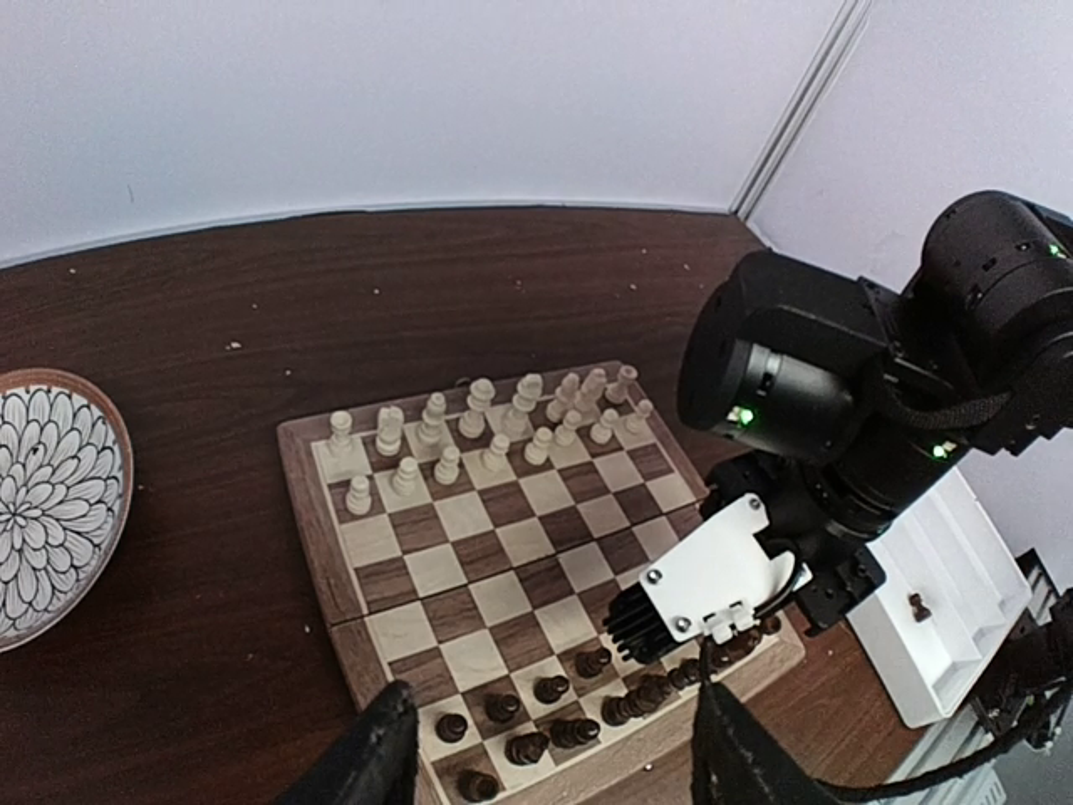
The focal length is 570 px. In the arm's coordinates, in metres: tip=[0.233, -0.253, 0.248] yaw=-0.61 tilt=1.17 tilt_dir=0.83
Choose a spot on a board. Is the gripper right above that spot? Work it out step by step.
Board: at (466, 591)
Going straight down, the gripper lands at: (431, 783)
Offset right in the image ≈ 0.009 m
Offset up in the image ≈ 0.114 m
Image right, in the arm's axes = (cos(yaw), sin(yaw)) = (cos(-0.61), sin(-0.61)) = (0.820, -0.573)
Image up, in the arm's axes = (-sin(yaw), cos(yaw)) = (0.573, 0.820)
Move = offset right × image right + offset up × image up = 0.009 × (0.820, -0.573) + 0.114 × (0.573, 0.820) = (0.073, 0.088) m
Target = tip + move = (0.233, -0.253) + (0.073, 0.088) = (0.306, -0.165) m
Length of the move = √(0.073² + 0.088²) = 0.114 m
Lined up (within 0.02 m)? 0.114 ≥ 0.02, so no
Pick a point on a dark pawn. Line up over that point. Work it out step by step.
Dark pawn: at (549, 688)
Going straight down, the gripper lands at: (431, 783)
Offset right in the image ≈ 0.058 m
Offset up in the image ≈ 0.058 m
Image right, in the arm's axes = (cos(yaw), sin(yaw)) = (cos(-0.61), sin(-0.61)) = (0.820, -0.573)
Image up, in the arm's axes = (-sin(yaw), cos(yaw)) = (0.573, 0.820)
Move = offset right × image right + offset up × image up = 0.058 × (0.820, -0.573) + 0.058 × (0.573, 0.820) = (0.081, 0.014) m
Target = tip + move = (0.233, -0.253) + (0.081, 0.014) = (0.314, -0.239) m
Length of the move = √(0.081² + 0.014²) = 0.082 m
Already lined up (within 0.02 m)? 0.082 ≥ 0.02, so no
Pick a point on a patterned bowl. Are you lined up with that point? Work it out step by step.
Patterned bowl: at (64, 443)
Going straight down, the gripper lands at: (431, 783)
Offset right in the image ≈ -0.289 m
Offset up in the image ≈ 0.155 m
Image right, in the arm's axes = (cos(yaw), sin(yaw)) = (cos(-0.61), sin(-0.61)) = (0.820, -0.573)
Image up, in the arm's axes = (-sin(yaw), cos(yaw)) = (0.573, 0.820)
Move = offset right × image right + offset up × image up = -0.289 × (0.820, -0.573) + 0.155 × (0.573, 0.820) = (-0.148, 0.293) m
Target = tip + move = (0.233, -0.253) + (-0.148, 0.293) = (0.085, 0.040) m
Length of the move = √((-0.148)² + 0.293²) = 0.328 m
Lined up (within 0.02 m)? 0.328 ≥ 0.02, so no
